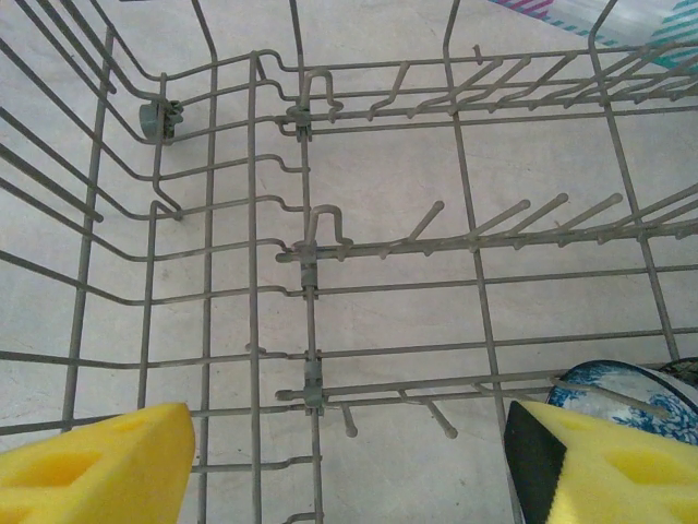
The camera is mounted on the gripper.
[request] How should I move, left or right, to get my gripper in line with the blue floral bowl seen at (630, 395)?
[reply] I'm going with right.
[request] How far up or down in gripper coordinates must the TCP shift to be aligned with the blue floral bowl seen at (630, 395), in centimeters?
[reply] You'd move 9 cm down.
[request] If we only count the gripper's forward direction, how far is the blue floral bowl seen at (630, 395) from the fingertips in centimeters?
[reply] Roughly 11 cm ahead of the tips.
